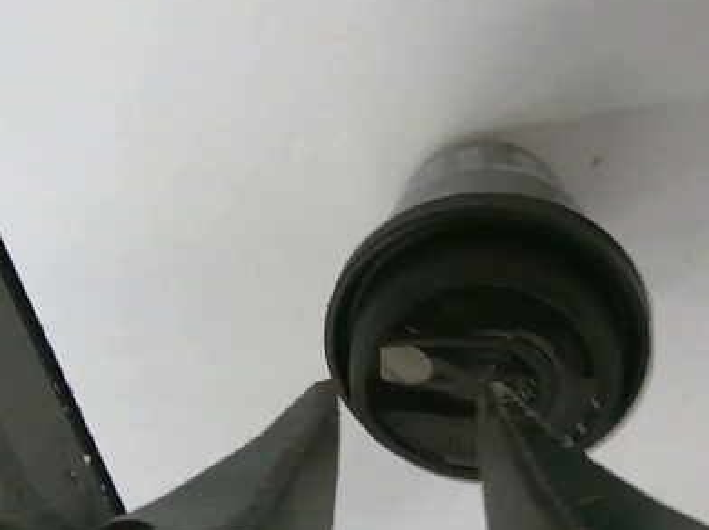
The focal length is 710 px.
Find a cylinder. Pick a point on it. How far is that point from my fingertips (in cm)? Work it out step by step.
Where the fingertips would meet: pixel (408, 391), depth ≈ 14.9 cm
Cylinder: pixel (488, 287), depth ≈ 17.3 cm
Forward = object depth − fingertip depth = 17.3 − 14.9 = 2.4 cm
Right of the fingertips ≈ 1.9 cm
Down from the fingertips ≈ -2.3 cm
Straight-line distance = √(forward² + right² + down²) = √(2.4² + 1.9² + (-2.3)²) = 3.8 cm
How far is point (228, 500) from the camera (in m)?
0.085
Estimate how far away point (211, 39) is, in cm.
25.3
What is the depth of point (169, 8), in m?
0.249
